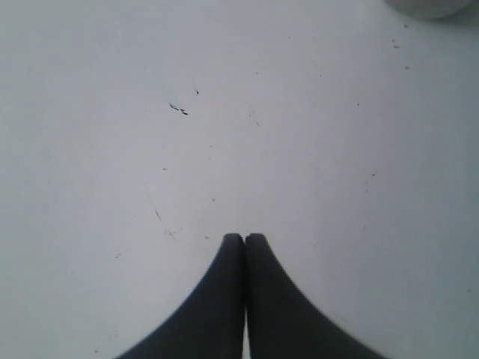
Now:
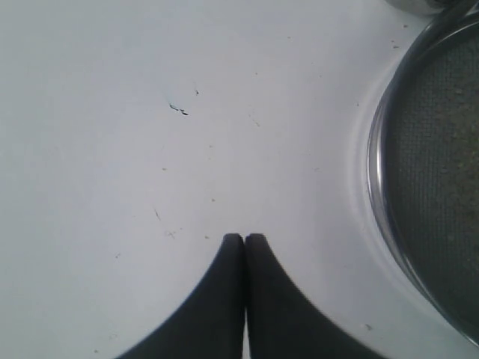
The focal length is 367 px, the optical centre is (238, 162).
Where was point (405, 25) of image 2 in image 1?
[405, 25]
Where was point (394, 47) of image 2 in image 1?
[395, 47]
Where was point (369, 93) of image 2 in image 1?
[370, 92]
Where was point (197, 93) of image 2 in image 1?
[198, 92]
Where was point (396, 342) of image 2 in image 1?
[399, 343]
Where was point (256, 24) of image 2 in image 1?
[257, 24]
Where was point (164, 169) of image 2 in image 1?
[164, 169]
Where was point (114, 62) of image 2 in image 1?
[114, 62]
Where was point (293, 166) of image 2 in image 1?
[294, 166]
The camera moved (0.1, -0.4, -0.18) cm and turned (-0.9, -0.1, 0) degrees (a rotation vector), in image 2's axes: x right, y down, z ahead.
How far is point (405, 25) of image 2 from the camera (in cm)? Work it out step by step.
Match in image 1: (405, 25)
Lens distortion: small
Corrected for the turn = (405, 25) rotated by (0.9, 0.1, 0) degrees = (407, 18)
Disparity in y = 18 − 25 = -7 px, too small to triangulate
Estimated depth ≈ 23.8 cm
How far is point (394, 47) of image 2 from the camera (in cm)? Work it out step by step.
Match in image 1: (395, 47)
Lens distortion: small
Corrected for the turn = (395, 47) rotated by (0.9, 0.1, 0) degrees = (397, 41)
Disparity in y = 41 − 47 = -6 px, too small to triangulate
Estimated depth ≈ 23.6 cm
